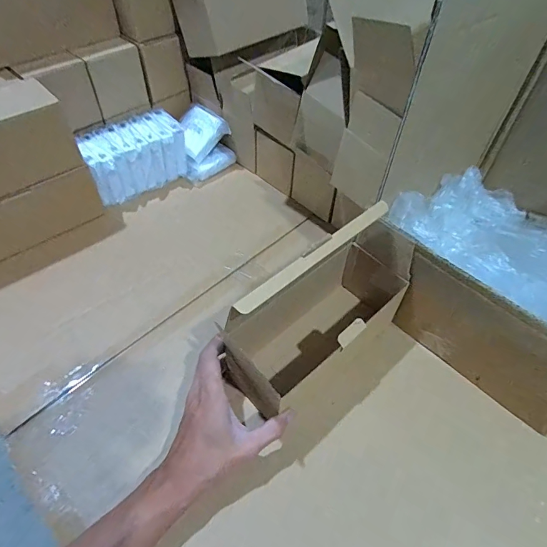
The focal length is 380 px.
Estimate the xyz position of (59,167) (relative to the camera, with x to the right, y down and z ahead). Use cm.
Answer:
(-31.8, -15.7, 56.8)

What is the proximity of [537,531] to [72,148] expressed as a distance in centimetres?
74.2

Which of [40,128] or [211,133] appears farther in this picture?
[211,133]

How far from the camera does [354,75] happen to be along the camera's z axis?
0.443 metres

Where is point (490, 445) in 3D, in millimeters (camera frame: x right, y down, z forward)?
(250, 199, 441)

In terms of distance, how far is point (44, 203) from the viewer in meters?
0.582

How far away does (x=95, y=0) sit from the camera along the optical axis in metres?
0.611

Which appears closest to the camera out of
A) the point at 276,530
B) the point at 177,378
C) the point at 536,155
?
the point at 276,530

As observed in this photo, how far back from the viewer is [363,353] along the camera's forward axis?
50.5cm

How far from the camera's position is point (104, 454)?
1.371 ft

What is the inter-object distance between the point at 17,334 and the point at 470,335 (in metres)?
0.570

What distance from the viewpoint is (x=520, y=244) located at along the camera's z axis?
1.630 feet

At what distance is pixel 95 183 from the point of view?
24.55 inches

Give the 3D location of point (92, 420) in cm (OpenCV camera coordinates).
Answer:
(-20.7, 16.8, 43.7)

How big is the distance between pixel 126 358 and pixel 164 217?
271 millimetres

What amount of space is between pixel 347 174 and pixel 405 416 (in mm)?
328

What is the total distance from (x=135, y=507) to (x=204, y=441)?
79 mm

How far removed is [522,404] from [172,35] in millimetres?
763

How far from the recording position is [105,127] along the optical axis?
663mm

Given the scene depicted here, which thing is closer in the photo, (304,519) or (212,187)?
(304,519)

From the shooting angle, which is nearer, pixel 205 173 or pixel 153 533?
pixel 153 533

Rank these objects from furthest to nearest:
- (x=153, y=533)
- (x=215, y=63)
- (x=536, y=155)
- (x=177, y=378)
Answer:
(x=215, y=63) → (x=536, y=155) → (x=177, y=378) → (x=153, y=533)

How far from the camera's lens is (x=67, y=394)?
455 mm
